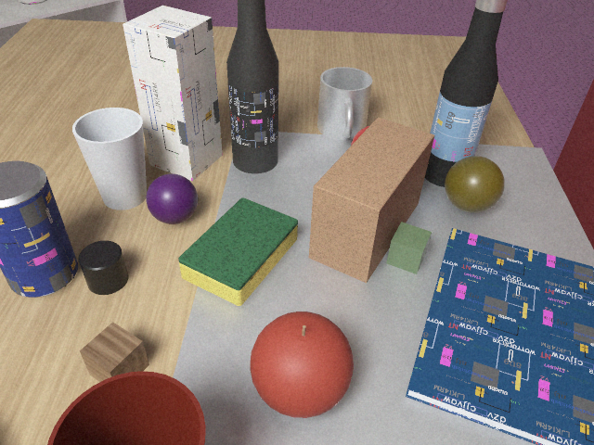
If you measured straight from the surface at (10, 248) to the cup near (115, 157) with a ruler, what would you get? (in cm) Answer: Approximately 14.5 cm
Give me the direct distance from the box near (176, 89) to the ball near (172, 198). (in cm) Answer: Approximately 12.3 cm
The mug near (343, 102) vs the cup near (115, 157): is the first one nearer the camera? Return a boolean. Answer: False
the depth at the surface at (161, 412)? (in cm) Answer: Approximately 35.0 cm
